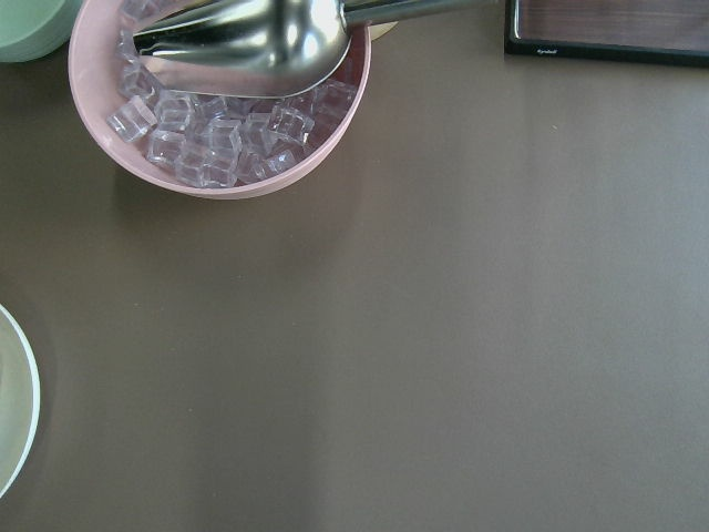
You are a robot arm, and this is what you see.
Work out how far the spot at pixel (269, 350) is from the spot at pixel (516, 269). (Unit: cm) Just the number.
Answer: 20.4
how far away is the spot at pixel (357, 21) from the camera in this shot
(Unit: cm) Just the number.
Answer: 32.6
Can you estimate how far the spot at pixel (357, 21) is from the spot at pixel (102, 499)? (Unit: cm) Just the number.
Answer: 38.5
